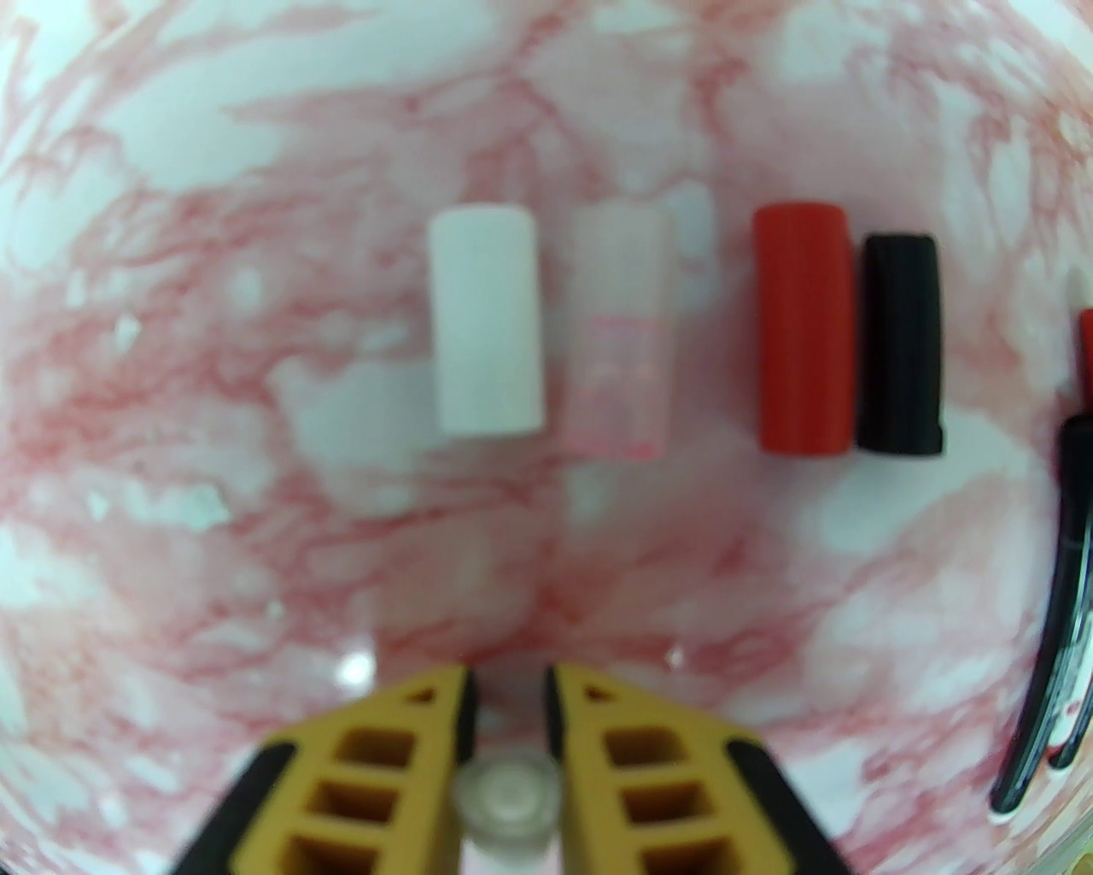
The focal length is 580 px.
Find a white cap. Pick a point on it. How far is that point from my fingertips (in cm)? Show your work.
Where the fingertips would meet: at (526, 695), depth ≈ 9.0 cm
White cap: at (486, 321), depth ≈ 7.6 cm
Ahead = object depth − fingertip depth = 7.6 − 9.0 = -1.4 cm
Right of the fingertips ≈ -0.6 cm
Down from the fingertips ≈ -6.1 cm
Straight-line distance = √(ahead² + right² + down²) = √((-1.4)² + (-0.6)² + (-6.1)²) = 6.3 cm
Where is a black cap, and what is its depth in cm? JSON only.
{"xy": [900, 343], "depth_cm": 7.5}
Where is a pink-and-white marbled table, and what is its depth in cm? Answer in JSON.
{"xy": [256, 513], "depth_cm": 9.2}
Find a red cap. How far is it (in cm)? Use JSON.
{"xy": [802, 325], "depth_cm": 7.5}
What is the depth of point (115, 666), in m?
0.096
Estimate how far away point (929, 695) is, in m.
0.093
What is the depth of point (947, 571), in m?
0.090
